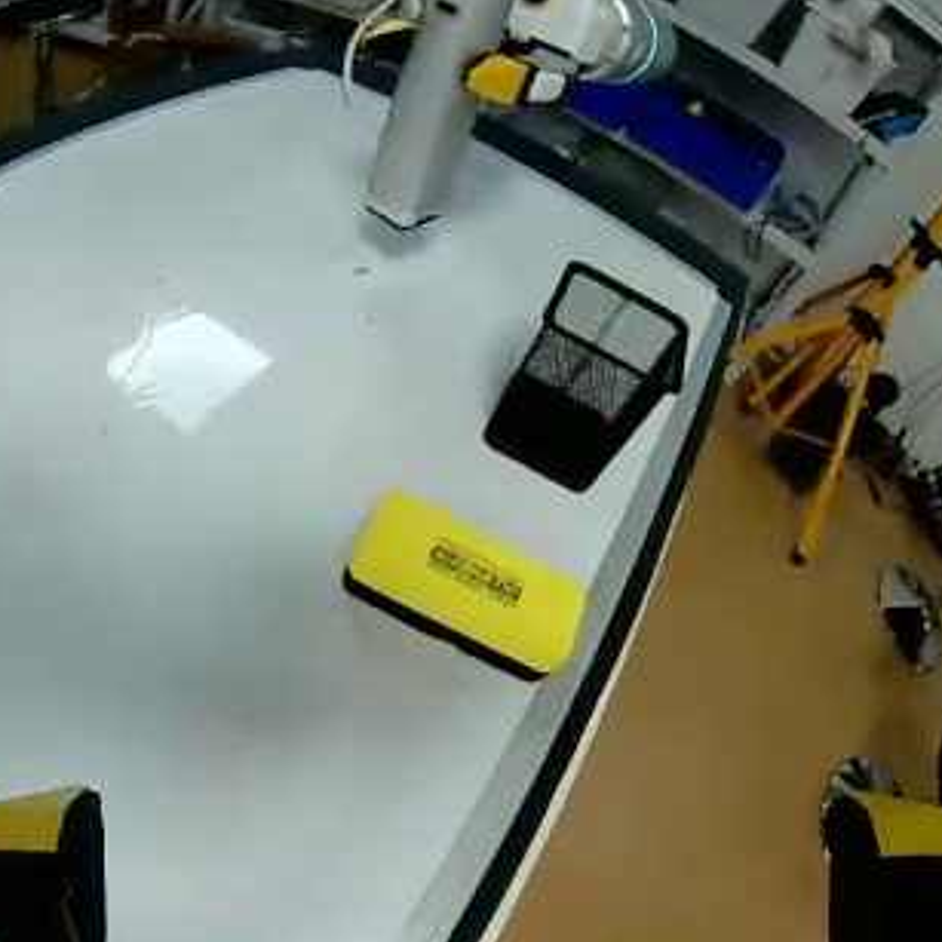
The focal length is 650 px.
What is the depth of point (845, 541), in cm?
179.7
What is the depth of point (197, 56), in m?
1.64
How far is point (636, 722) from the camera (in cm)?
121.9
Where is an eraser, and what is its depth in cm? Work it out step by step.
Position in the image: (461, 587)
Edge pixels: (362, 534), (574, 640)
Size in pixels = √((574 − 362)² + (640 − 534)²) = 237 px
True size ≈ 10.8 cm
Distance = focal length × true size / size in pixels = 650 × 10.8 / 237 = 29.6 cm
